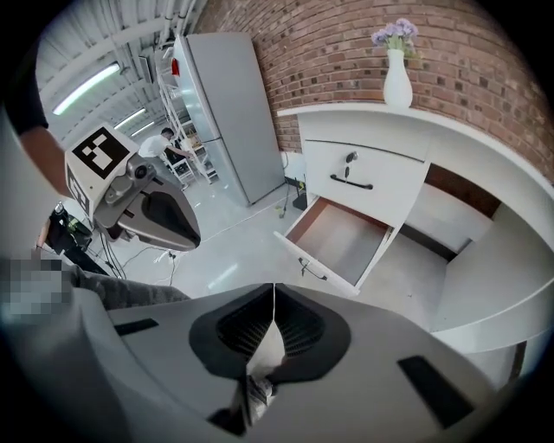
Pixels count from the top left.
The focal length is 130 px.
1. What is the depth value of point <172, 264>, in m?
0.973 m
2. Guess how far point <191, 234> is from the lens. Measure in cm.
16.0 cm
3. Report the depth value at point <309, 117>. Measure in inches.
10.8 in
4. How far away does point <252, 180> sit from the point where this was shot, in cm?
118.6 cm
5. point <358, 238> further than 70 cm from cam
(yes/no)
no
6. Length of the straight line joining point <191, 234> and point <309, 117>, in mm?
359 mm
